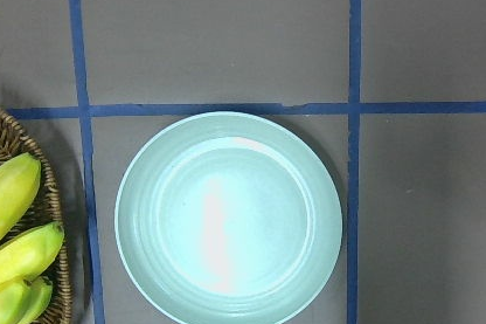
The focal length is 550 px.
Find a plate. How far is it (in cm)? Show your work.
Location: (228, 209)
Opposite edges: (116, 223), (341, 223)
Apparent size = 341 − 116 = 225 px
Actual size ≈ 19.8 cm
Distance from the camera = focal length × actual size ÷ apparent size = 550 × 19.8 ÷ 225 = 48.4 cm
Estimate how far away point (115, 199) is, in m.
0.50
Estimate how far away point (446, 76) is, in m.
0.47
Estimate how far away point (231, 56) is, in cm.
47.4
